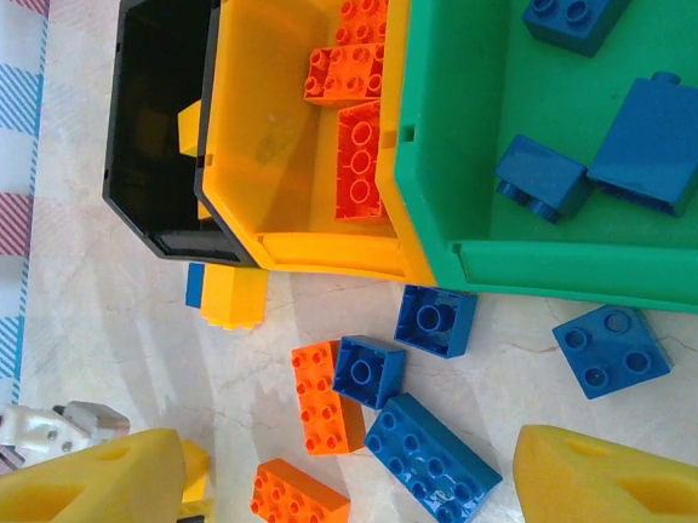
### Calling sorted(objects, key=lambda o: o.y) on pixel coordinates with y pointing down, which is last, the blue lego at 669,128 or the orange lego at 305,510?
The orange lego.

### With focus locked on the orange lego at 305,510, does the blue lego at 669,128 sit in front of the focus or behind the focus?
In front of the focus.

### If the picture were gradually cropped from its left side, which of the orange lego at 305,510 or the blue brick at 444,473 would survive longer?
The blue brick.

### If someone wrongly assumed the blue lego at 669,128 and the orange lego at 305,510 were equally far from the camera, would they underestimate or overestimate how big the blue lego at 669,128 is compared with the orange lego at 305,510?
Overestimate.

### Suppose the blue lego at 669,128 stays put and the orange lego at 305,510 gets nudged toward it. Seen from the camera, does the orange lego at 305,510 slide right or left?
Right.

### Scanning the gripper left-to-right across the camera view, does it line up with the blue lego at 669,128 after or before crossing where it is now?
After.

